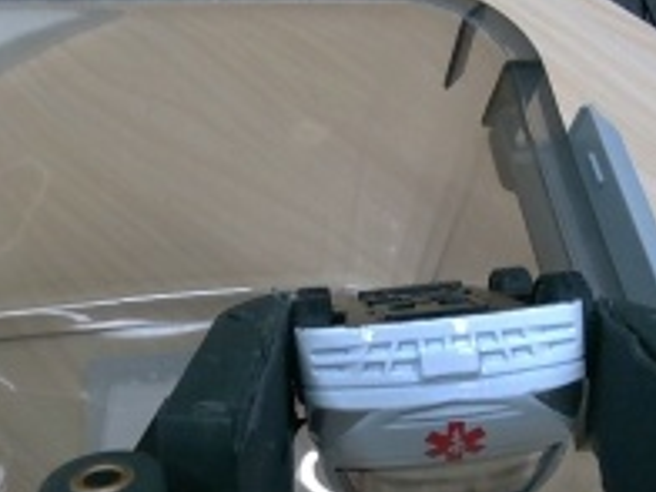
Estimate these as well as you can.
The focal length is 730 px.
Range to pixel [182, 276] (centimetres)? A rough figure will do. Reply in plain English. Pixel [182, 276] is at a depth of 29 centimetres.
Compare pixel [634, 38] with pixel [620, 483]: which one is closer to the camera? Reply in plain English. Depth-wise, of pixel [634, 38] and pixel [620, 483], the nearer is pixel [620, 483].
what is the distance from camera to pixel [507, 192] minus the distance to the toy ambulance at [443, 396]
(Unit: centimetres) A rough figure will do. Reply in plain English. The range offset of pixel [507, 192] beyond the toy ambulance at [443, 396] is 10 centimetres.
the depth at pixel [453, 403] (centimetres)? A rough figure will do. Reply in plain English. Pixel [453, 403] lies at roughly 9 centimetres from the camera.
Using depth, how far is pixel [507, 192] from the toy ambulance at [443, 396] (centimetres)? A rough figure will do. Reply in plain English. Measured in 3D, the distance from pixel [507, 192] to the toy ambulance at [443, 396] is 11 centimetres.
